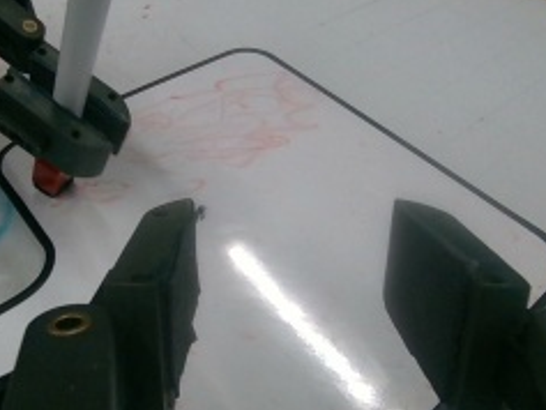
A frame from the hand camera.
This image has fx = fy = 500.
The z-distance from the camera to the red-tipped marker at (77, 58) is 0.154 metres.
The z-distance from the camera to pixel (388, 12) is 0.339 metres.
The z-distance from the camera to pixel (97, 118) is 0.177 metres.
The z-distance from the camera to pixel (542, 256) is 0.204 metres.
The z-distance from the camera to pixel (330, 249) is 0.198 metres.
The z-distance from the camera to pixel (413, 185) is 0.226 metres.
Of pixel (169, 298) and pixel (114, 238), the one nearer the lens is pixel (169, 298).
